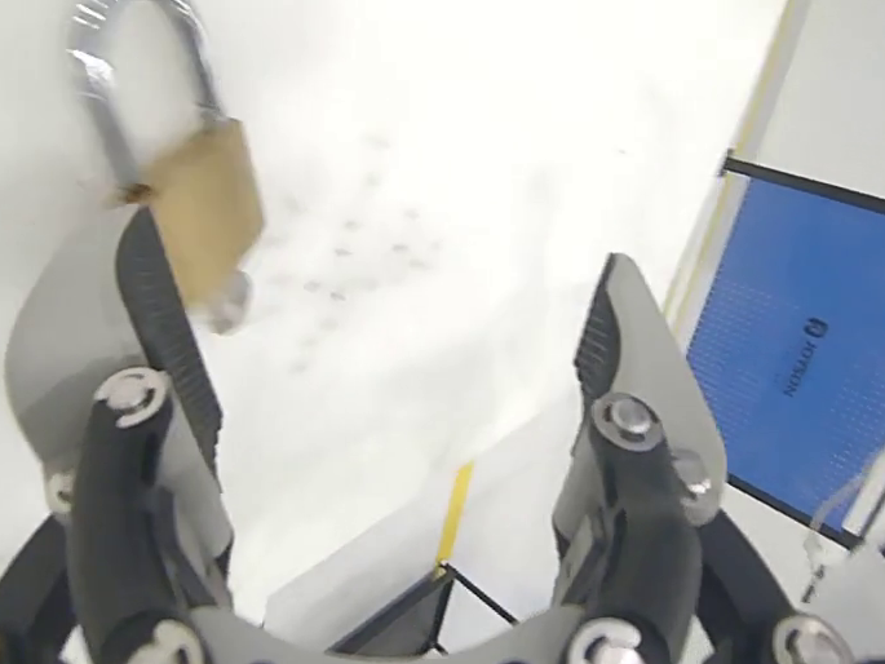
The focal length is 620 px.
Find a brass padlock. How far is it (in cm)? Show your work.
Position in the image: (200, 193)
Edges: (111, 170), (235, 121)
Span in pixels = sqrt((235 - 111)^2 + (170 - 121)^2) = 133 px
Real span: about 3.4 cm
Distance from the camera = focal length * real span / span in pixels = 620 * 3.4 / 133 = 15.8 cm
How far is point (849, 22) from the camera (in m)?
2.571
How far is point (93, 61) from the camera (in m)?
0.135
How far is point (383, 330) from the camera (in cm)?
26.3
